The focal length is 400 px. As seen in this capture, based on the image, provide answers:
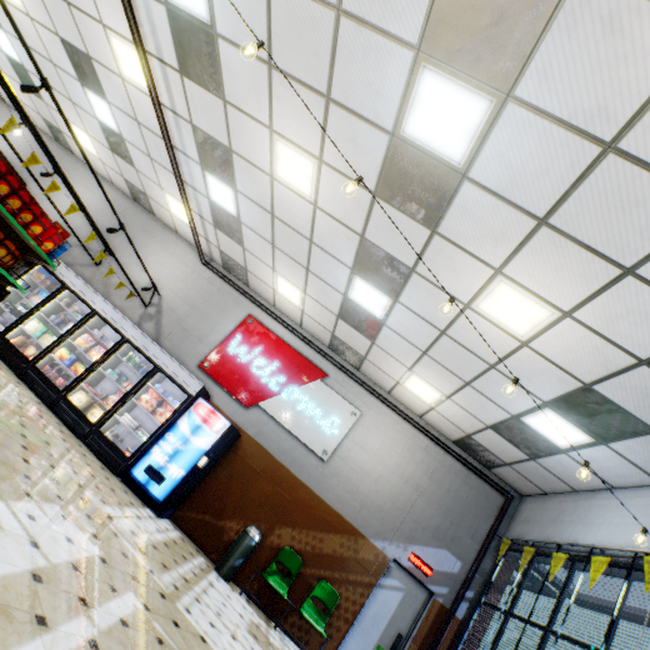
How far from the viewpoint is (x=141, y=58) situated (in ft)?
18.9

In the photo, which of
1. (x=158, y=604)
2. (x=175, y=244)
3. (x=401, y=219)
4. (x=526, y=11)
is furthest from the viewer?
(x=175, y=244)

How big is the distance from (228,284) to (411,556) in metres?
7.47

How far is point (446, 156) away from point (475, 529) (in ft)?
25.1

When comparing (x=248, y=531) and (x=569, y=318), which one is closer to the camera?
(x=569, y=318)

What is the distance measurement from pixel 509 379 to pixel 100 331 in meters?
8.66

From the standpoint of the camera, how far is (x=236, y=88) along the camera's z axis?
5.30 m

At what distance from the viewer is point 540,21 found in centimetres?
291

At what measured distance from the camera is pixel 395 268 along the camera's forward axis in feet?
19.6

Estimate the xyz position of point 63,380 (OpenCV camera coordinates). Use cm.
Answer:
(-559, 117, 827)

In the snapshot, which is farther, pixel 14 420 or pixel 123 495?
pixel 123 495

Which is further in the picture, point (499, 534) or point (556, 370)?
point (499, 534)

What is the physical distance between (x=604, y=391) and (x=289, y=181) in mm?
5117

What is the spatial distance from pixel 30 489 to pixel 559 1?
6.19 meters

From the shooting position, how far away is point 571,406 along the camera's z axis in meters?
5.78

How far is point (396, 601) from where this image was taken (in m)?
7.93

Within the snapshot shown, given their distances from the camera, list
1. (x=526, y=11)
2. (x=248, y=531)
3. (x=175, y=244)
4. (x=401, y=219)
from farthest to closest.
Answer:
(x=175, y=244), (x=248, y=531), (x=401, y=219), (x=526, y=11)

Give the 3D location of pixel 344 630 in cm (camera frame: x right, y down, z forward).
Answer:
(34, 566, 757)

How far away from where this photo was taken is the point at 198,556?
7.20 m

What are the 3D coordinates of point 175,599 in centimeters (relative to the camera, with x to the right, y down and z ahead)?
(-175, 318, 464)

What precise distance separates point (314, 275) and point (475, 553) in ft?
21.3

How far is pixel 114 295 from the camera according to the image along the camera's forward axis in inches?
390

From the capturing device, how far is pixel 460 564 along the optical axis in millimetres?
8257
